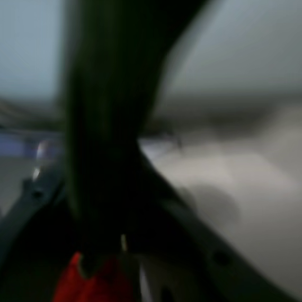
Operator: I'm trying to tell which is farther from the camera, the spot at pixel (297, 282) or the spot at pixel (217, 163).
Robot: the spot at pixel (217, 163)
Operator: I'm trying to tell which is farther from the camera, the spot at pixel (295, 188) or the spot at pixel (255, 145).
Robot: the spot at pixel (255, 145)
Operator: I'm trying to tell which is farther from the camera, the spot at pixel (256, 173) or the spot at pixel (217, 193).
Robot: the spot at pixel (217, 193)
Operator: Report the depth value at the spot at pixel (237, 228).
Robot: 60.6 cm
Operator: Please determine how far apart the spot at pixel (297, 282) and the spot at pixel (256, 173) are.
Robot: 19.2 cm
